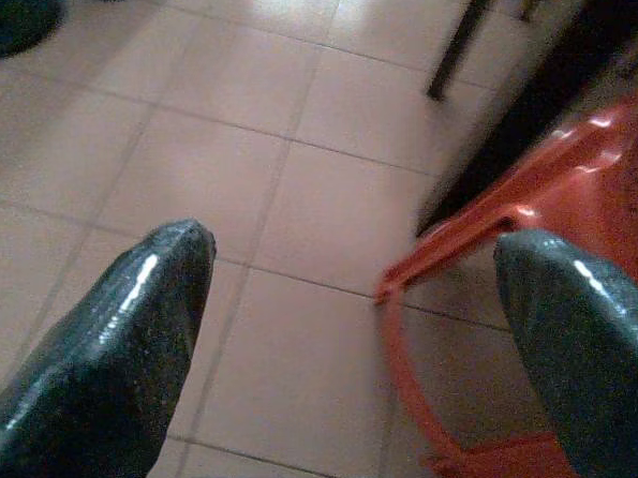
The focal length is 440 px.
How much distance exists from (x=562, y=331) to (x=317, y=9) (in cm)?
124.1

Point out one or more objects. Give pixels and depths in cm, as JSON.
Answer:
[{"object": "red basket", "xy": [575, 208], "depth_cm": 31.9}]

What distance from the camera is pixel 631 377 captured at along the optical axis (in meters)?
0.06

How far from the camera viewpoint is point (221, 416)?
682mm

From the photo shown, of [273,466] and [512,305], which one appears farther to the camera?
[273,466]

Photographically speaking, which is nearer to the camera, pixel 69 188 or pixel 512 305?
pixel 512 305

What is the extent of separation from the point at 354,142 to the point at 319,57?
26.6 centimetres

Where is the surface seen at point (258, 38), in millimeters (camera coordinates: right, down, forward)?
(-149, -497, 1070)

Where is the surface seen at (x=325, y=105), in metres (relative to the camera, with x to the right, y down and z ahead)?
(0.014, -0.307, 0.996)

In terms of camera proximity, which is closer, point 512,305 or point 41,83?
point 512,305

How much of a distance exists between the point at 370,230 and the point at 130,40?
720mm

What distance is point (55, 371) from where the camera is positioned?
0.183 feet

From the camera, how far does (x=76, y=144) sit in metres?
0.88

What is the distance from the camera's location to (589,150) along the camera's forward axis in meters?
0.34

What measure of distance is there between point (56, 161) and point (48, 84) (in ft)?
0.66

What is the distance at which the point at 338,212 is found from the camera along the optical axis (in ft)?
2.90

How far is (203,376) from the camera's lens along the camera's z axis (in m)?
0.71

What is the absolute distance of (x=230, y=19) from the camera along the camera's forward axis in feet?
3.57
